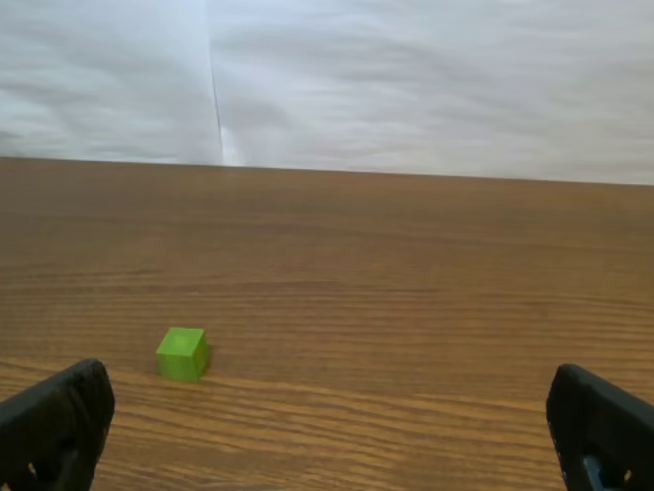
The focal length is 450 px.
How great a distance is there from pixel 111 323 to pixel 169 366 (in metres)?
0.091

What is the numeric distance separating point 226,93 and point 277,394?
435 mm

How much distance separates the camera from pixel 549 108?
0.559 m

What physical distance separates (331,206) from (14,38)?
48.5cm

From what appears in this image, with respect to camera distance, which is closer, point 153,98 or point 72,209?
point 72,209

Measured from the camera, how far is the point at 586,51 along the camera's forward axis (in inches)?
20.50

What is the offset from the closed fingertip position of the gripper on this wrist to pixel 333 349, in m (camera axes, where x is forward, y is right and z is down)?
(0.246, 0.004, 0.051)

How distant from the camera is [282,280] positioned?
0.420 meters

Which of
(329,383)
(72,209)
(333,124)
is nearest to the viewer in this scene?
(329,383)

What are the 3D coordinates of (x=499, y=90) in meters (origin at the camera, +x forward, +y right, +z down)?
(0.556, 0.216, -0.194)

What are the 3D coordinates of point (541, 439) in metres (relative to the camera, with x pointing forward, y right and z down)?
(0.277, 0.136, 0.123)

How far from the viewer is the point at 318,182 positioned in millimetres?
602

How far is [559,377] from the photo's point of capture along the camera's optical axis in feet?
0.304

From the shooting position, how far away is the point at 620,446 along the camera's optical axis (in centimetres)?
7.3

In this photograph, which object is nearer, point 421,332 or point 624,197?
point 421,332

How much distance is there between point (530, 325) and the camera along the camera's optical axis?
0.367 m

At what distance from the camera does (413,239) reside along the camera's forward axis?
0.481 metres

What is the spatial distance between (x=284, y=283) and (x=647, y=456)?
35.9 cm

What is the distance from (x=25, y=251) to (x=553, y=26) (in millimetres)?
634

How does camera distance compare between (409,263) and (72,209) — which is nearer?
(409,263)

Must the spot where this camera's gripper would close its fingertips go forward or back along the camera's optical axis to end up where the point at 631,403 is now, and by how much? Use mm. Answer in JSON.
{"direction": "back", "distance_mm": 21}

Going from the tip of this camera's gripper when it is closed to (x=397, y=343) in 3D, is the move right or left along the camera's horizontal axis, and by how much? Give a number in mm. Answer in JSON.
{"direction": "right", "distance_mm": 54}

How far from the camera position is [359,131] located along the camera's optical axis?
1.984ft

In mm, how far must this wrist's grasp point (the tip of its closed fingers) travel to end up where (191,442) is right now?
218

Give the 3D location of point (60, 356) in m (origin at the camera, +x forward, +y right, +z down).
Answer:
(0.337, -0.203, 0.085)

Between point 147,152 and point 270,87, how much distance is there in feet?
0.701

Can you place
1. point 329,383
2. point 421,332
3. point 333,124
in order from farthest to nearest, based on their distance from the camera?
point 333,124
point 421,332
point 329,383
